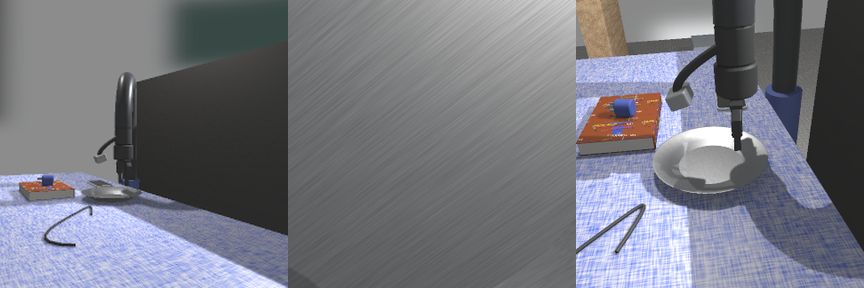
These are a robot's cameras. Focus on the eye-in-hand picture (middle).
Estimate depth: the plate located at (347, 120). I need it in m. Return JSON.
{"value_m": 0.120}
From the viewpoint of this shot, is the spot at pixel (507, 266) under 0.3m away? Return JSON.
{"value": true}
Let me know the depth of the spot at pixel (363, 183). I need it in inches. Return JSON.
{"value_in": 5.0}
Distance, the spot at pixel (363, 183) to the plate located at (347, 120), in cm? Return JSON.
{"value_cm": 1.4}
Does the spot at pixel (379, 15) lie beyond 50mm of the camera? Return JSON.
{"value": true}
